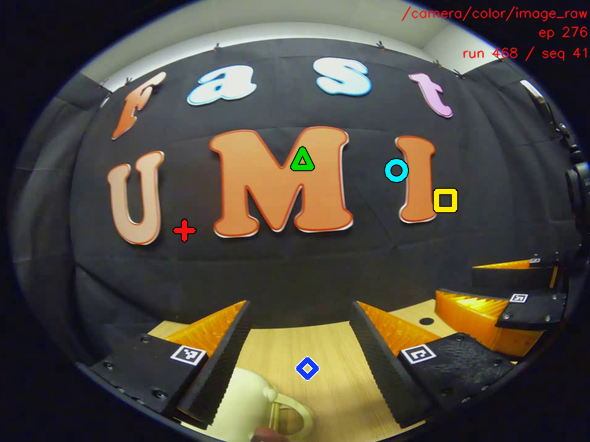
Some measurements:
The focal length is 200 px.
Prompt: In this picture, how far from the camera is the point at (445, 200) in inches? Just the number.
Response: 22

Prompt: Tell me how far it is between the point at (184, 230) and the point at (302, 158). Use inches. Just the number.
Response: 16

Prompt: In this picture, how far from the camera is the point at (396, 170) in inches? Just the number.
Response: 21

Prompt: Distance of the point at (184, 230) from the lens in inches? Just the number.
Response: 20

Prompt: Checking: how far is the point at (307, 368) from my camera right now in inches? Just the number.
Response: 17

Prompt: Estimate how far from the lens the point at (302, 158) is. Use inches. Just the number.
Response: 19

